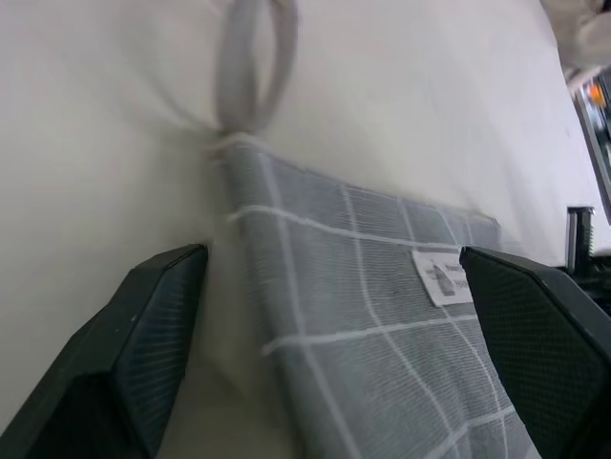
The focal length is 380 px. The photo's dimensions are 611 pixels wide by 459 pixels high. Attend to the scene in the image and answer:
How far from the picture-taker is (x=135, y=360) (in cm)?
6.2

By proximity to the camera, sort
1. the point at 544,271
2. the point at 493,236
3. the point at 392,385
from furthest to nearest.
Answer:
the point at 493,236, the point at 392,385, the point at 544,271

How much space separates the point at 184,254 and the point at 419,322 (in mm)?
87

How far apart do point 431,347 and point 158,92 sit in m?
0.118

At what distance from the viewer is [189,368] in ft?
0.274

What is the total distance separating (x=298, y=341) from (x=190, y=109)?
0.240 feet

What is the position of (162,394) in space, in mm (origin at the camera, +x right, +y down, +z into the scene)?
(-27, 31, 70)

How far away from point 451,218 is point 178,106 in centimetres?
14.6

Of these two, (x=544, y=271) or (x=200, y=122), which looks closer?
(x=544, y=271)

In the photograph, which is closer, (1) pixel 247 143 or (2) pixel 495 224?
(1) pixel 247 143

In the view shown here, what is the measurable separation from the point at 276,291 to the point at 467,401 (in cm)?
8.7

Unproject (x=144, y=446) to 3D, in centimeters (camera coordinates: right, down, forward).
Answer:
(-2.7, 3.7, 6.3)

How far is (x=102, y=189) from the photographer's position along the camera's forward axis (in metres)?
0.091

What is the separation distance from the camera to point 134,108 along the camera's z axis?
0.100m

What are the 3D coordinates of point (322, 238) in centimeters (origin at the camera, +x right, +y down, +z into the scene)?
(0.5, 0.2, 11.5)

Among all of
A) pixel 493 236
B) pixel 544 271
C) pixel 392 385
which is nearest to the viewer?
pixel 544 271

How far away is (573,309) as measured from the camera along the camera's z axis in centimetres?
6.5

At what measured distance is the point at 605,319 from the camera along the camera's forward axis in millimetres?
63

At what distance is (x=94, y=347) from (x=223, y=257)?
0.038 metres

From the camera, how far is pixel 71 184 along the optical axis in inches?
3.41

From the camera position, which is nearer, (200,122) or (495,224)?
(200,122)

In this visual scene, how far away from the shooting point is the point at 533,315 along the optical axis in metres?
0.072

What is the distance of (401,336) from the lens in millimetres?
121
